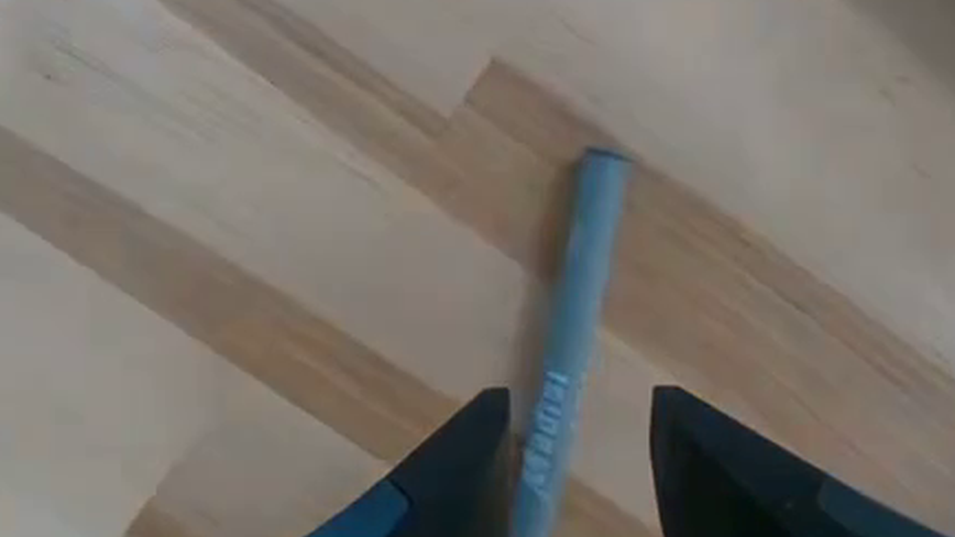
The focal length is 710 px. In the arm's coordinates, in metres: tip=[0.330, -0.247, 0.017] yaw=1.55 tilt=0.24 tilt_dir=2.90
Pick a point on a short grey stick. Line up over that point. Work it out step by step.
Short grey stick: pixel (564, 368)
Where the gripper would land: (575, 386)
Error right in the image ≈ -0.002 m
Error up in the image ≈ 0.004 m
Image right, in the arm's axes = (cos(yaw), sin(yaw)) = (cos(1.55), sin(1.55)) = (0.021, 1.000)
Image up, in the arm's axes = (-sin(yaw), cos(yaw)) = (-1.000, 0.021)
Move = error right × image right + error up × image up = -0.002 × (0.021, 1.000) + 0.004 × (-1.000, 0.021) = (-0.004, -0.002) m
New position = tip + move = (0.330, -0.247) + (-0.004, -0.002) = (0.326, -0.249) m
Distance to move = √((-0.004)² + (-0.002)²) = 0.004 m
Lined up to begin with (within 0.02 m)? 0.004 < 0.02, so yes
